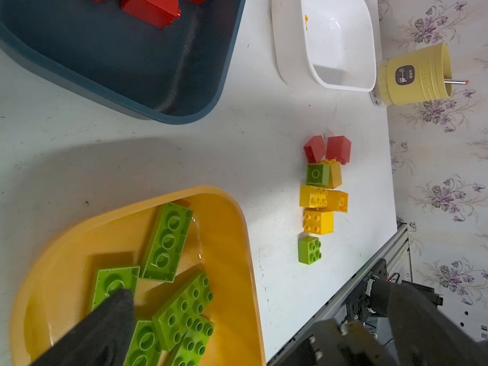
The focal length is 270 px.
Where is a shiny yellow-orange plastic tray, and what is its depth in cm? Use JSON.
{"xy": [106, 242], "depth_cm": 22.1}
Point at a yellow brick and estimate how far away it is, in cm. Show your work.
Location: (318, 219)
Edges: (304, 221), (333, 221)
Size in pixels = 333 - 304 = 29 px
Actual size ~ 4.8 cm
Distance from the camera = focal length * actual size / size in pixels = 270 * 4.8 / 29 = 44.7 cm
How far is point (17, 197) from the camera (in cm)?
18.5
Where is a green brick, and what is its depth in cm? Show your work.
Location: (187, 303)
Edges: (171, 296), (194, 320)
Size in pixels = sqrt((194 - 171)**2 + (320 - 296)**2) = 33 px
Actual size ~ 3.2 cm
Distance from the camera = focal length * actual size / size in pixels = 270 * 3.2 / 33 = 26.2 cm
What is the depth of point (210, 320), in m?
0.288
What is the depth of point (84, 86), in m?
0.162
